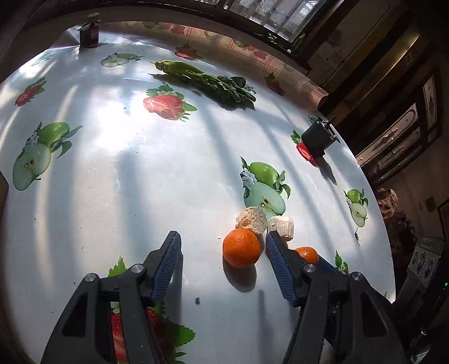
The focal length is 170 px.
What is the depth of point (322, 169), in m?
0.305
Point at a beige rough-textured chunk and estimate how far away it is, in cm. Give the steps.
Location: (253, 219)
Opposite edges: (238, 214), (267, 224)
Apparent span = sqrt((267 - 238)^2 + (224 - 214)^2) = 31 px
Real span: about 2.8 cm
Depth = focal length * real span / apparent span = 170 * 2.8 / 31 = 15.4 cm
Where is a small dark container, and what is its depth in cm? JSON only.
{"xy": [320, 135], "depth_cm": 28.7}
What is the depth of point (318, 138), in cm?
29.2
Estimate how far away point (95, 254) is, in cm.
9.3
